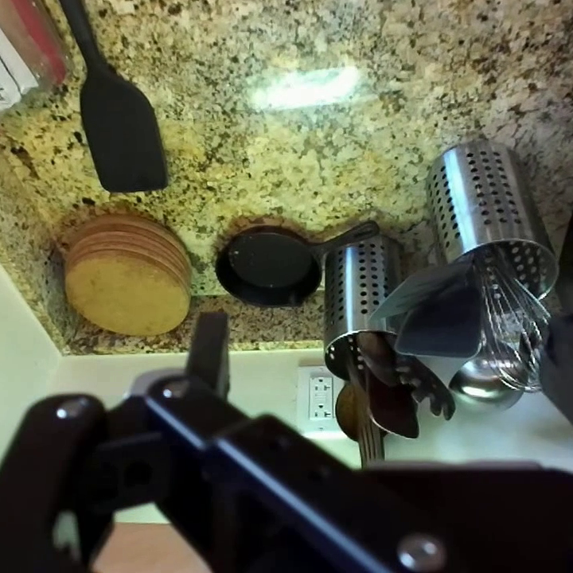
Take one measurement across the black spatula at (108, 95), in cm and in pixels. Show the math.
Actual size ≈ 7.5 cm
Edges: (80, 102), (137, 88)
Size in pixels = √((137 - 80)² + (102 - 88)²) = 59 px
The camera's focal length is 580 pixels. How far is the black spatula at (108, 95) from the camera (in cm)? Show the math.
Depth = focal length × actual size / size in pixels = 580 × 7.5 / 59 = 73.7 cm
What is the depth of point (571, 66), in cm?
64.2
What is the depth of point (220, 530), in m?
0.099
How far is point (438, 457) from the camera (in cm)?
73.4
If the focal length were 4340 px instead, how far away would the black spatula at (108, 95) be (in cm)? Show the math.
Depth = focal length × actual size / size in pixels = 4340 × 7.5 / 59 = 551.7 cm
